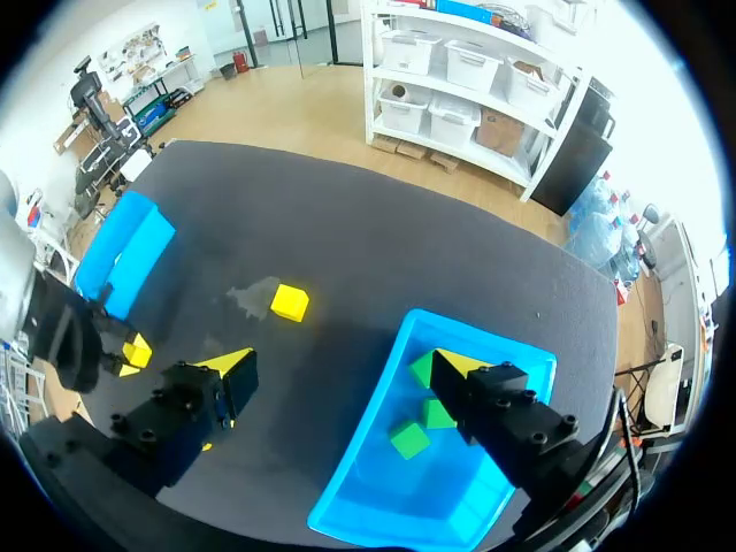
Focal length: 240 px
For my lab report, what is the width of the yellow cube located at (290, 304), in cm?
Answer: 3.7 centimetres
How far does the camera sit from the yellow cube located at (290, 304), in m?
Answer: 0.251 metres
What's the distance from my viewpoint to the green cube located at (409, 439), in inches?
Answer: 7.0 inches
